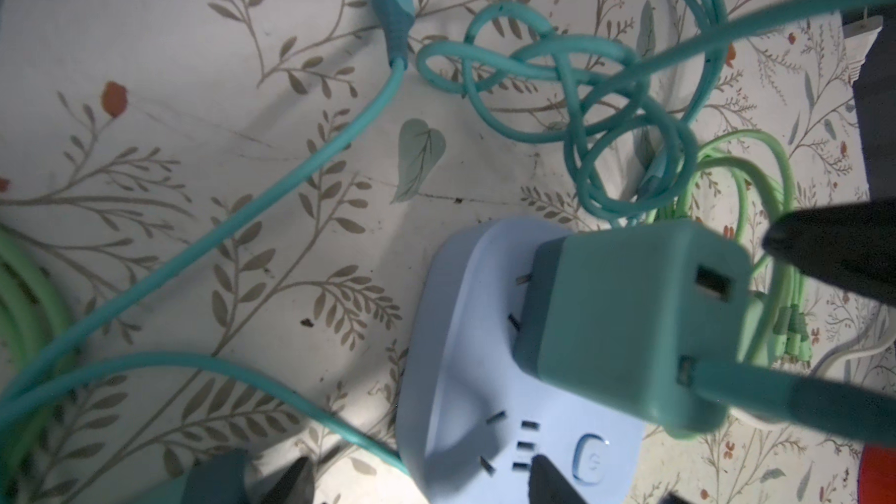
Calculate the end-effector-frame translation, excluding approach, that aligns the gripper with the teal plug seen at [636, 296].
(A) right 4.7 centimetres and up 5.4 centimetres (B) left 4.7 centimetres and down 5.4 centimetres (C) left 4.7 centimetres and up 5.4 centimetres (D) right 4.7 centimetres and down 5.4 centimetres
(A)
